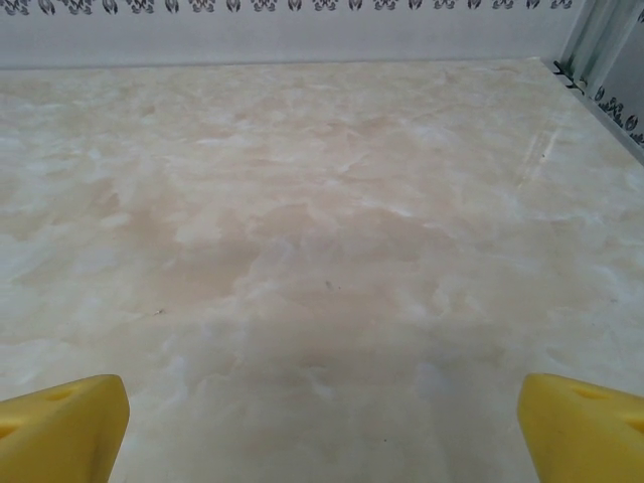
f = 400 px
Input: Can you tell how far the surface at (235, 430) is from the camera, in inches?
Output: 6.3 in
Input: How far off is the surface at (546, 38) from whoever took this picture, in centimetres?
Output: 41.7 cm
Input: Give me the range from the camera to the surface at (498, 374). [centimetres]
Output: 17.7 cm
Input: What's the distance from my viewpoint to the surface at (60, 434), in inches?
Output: 2.8 in
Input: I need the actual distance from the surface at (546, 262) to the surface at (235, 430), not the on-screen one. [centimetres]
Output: 18.4 cm
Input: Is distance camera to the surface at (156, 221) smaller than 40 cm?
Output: Yes
